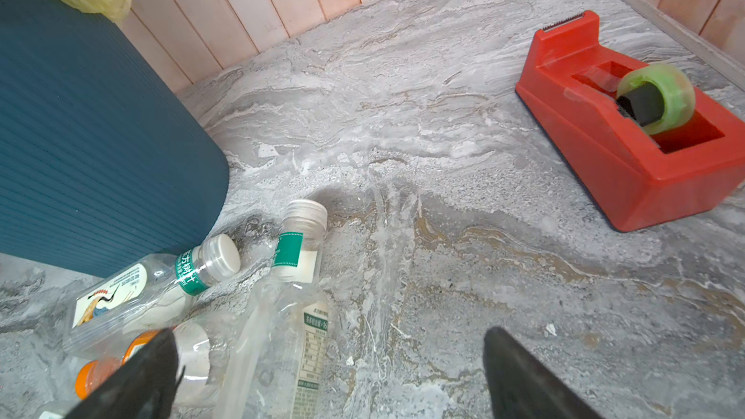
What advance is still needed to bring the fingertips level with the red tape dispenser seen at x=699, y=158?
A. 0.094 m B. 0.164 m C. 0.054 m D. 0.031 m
A.
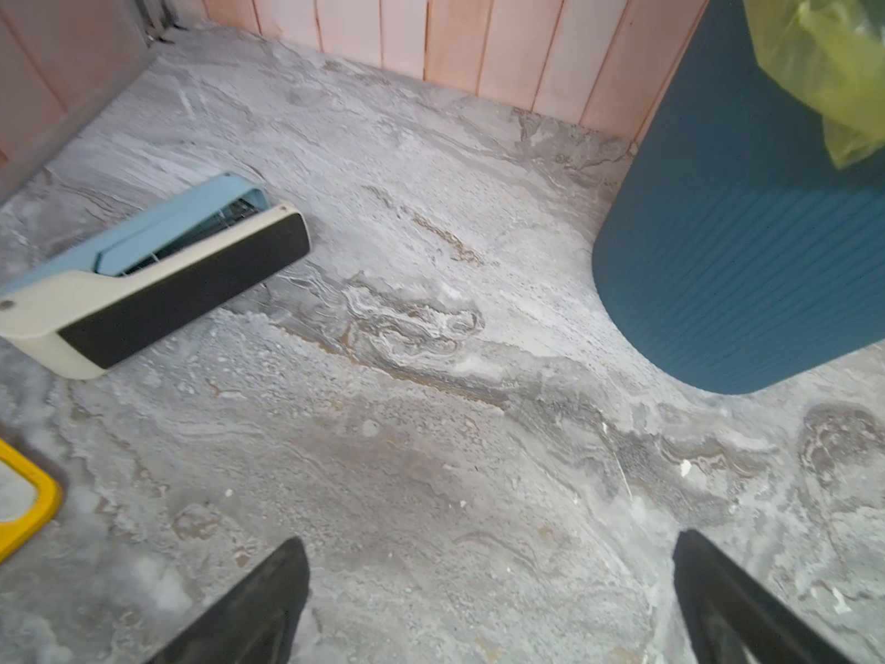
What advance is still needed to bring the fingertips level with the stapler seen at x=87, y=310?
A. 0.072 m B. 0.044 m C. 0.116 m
C.
